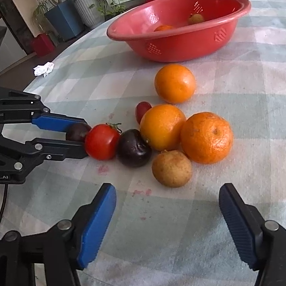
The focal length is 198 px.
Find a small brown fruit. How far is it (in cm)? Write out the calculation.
Position in the image: (172, 168)
Opposite edges: (152, 172), (192, 166)
Span in pixels = sqrt((192 - 152)^2 + (172 - 166)^2) = 40 px
True span: about 2.8 cm
Distance from the camera = focal length * true span / span in pixels = 198 * 2.8 / 40 = 13.9 cm
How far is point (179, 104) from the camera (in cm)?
19.1
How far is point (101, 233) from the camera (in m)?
0.09
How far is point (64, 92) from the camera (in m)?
0.28
